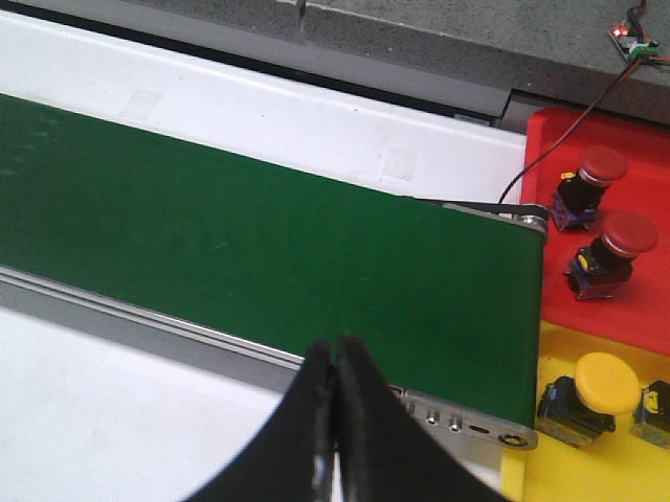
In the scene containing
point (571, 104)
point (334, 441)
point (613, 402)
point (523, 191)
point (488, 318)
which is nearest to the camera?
point (334, 441)

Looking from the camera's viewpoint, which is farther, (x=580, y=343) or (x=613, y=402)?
(x=580, y=343)

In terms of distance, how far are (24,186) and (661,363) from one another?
48.2cm

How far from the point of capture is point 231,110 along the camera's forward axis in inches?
21.65

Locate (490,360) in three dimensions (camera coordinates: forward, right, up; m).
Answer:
(0.321, 0.099, -0.075)

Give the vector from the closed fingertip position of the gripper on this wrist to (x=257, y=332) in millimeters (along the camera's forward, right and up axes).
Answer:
(208, -50, -27)

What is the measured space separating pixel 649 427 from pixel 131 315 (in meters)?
0.35

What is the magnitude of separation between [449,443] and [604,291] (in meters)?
0.18

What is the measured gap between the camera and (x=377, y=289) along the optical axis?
0.35 meters

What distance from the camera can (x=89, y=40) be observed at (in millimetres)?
608

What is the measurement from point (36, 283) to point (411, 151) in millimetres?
355

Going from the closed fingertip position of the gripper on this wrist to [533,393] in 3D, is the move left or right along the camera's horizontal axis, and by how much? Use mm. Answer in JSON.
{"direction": "right", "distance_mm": 118}

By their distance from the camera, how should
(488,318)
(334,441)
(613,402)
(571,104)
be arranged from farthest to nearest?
(571,104) → (488,318) → (613,402) → (334,441)

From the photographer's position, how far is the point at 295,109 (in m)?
0.56

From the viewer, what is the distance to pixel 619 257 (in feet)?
1.27

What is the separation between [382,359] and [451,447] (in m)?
0.10

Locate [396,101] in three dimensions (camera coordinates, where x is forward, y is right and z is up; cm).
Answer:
(57.6, 7.2, 15.3)

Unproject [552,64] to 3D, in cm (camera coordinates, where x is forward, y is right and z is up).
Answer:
(47.9, 20.3, 16.1)

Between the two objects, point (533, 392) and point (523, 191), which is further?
point (523, 191)

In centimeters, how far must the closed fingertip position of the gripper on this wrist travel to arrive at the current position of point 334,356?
9.9

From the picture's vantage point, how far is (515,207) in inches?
15.72

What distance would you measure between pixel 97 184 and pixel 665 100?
0.49 metres

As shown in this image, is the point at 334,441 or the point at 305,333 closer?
the point at 334,441

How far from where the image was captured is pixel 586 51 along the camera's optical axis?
487mm

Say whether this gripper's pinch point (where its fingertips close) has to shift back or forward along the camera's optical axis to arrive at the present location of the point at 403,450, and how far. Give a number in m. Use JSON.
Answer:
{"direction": "back", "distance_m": 0.046}

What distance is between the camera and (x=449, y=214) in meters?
0.39

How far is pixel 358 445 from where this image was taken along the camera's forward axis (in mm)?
74
